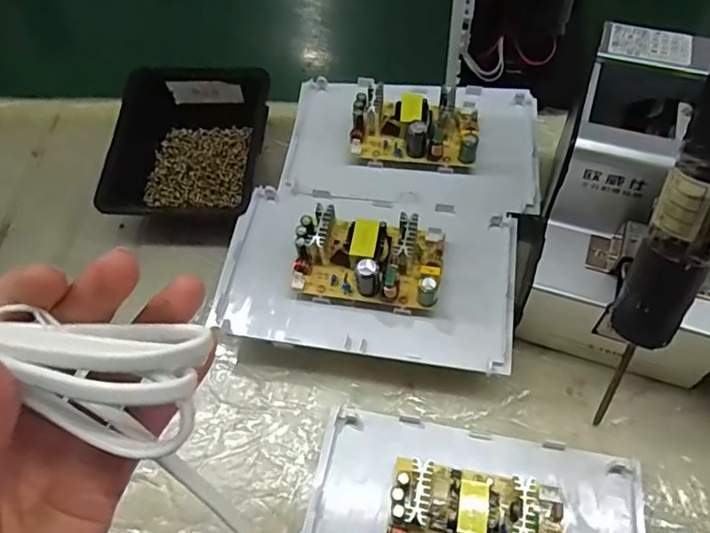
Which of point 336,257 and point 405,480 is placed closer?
point 405,480

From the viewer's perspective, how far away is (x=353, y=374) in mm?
394

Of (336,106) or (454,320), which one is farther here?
(336,106)

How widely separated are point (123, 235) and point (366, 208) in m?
0.215

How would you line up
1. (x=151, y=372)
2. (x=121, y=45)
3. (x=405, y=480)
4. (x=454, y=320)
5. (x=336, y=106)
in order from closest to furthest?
(x=151, y=372) < (x=405, y=480) < (x=454, y=320) < (x=336, y=106) < (x=121, y=45)

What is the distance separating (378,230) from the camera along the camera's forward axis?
367mm

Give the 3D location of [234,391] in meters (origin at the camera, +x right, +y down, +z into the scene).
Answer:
(-0.083, 0.086, 0.391)

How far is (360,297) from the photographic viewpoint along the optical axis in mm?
367

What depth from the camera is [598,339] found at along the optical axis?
14.33 inches

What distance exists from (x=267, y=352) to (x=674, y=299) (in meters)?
0.263

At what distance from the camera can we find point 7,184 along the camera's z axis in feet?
1.698

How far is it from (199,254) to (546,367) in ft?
0.940

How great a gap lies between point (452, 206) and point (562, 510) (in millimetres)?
209

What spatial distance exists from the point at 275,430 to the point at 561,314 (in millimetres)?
207

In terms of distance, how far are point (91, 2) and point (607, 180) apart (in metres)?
1.518

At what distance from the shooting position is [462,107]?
438 mm

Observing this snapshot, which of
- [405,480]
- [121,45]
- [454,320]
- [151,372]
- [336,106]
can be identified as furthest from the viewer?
[121,45]

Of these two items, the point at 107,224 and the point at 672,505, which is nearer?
the point at 672,505

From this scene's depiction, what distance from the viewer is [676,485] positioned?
34.1 cm

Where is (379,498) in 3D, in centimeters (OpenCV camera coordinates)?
(1.6, 14.4, 34.8)

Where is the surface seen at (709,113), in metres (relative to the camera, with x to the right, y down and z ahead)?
(0.156, -0.067, 0.236)

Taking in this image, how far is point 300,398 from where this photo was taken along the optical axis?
390mm

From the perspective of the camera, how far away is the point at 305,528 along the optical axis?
13.37 inches
